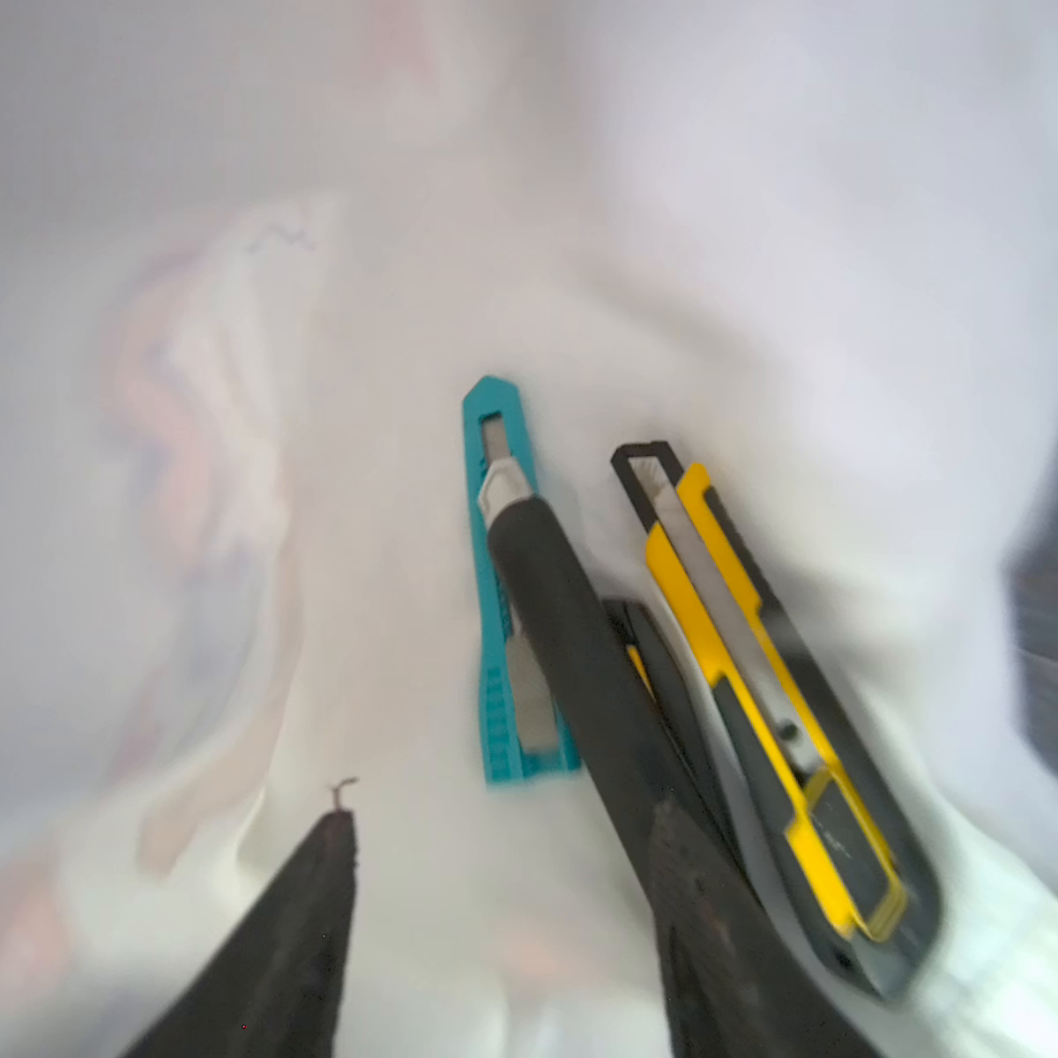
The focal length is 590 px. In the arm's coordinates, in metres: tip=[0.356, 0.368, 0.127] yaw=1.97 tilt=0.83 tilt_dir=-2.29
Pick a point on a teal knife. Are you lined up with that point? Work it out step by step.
Teal knife: pixel (495, 733)
Where the gripper would land, going straight down: (619, 785)
Offset right in the picture ≈ -0.045 m
Offset up in the picture ≈ 0.011 m
Picture right, in the arm's axes = (cos(yaw), sin(yaw)) = (cos(1.97), sin(1.97)) = (-0.389, 0.921)
Picture up, in the arm's axes = (-sin(yaw), cos(yaw)) = (-0.921, -0.389)
Move = offset right × picture right + offset up × picture up = -0.045 × (-0.389, 0.921) + 0.011 × (-0.921, -0.389) = (0.007, -0.046) m
Goal = tip + move = (0.356, 0.368) + (0.007, -0.046) = (0.363, 0.322) m
Length of the move = √(0.007² + (-0.046)²) = 0.047 m
Lined up (within 0.02 m)? 0.047 ≥ 0.02, so no
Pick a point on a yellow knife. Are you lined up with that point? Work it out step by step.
Yellow knife: pixel (737, 659)
Where the gripper would land, going straight down: (619, 785)
Offset right in the picture ≈ 0.032 m
Offset up in the picture ≈ 0.032 m
Picture right, in the arm's axes = (cos(yaw), sin(yaw)) = (cos(1.97), sin(1.97)) = (-0.389, 0.921)
Picture up, in the arm's axes = (-sin(yaw), cos(yaw)) = (-0.921, -0.389)
Move = offset right × picture right + offset up × picture up = 0.032 × (-0.389, 0.921) + 0.032 × (-0.921, -0.389) = (-0.042, 0.017) m
Goal = tip + move = (0.356, 0.368) + (-0.042, 0.017) = (0.314, 0.385) m
Length of the move = √((-0.042)² + 0.017²) = 0.045 m
Lined up (within 0.02 m)? 0.045 ≥ 0.02, so no
